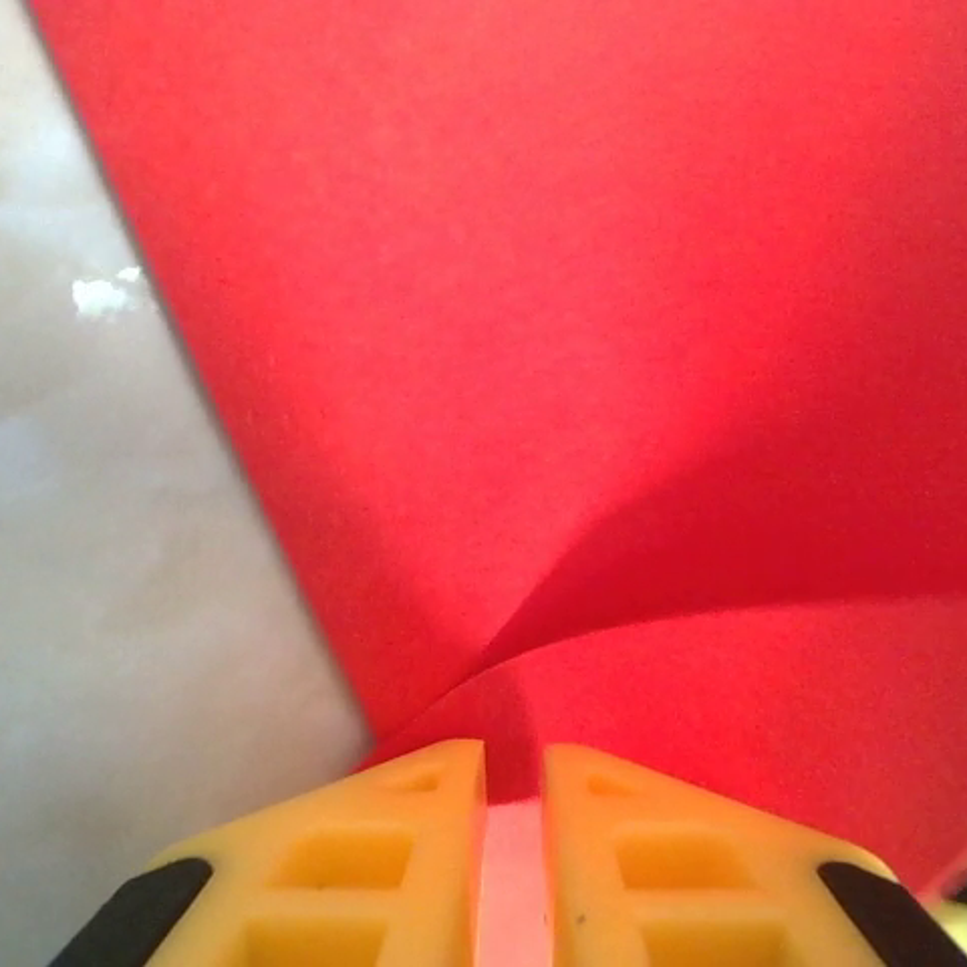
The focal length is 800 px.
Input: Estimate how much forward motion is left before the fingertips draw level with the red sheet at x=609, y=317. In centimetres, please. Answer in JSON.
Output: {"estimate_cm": 1.2}
